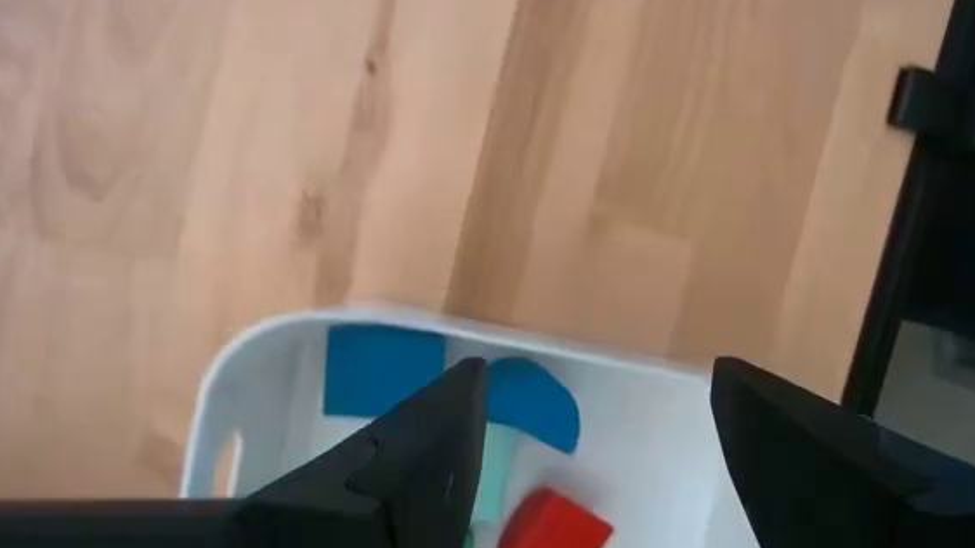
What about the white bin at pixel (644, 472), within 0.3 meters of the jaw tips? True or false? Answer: true
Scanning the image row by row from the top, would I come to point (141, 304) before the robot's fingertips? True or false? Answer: true
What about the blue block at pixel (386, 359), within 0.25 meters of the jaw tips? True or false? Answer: true
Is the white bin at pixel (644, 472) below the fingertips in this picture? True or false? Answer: true
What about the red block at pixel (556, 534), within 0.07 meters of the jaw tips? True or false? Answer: false
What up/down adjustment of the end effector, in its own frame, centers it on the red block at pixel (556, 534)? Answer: down: 0.102 meters
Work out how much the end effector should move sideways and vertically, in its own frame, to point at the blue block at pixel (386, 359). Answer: left: 0.064 meters / down: 0.033 meters
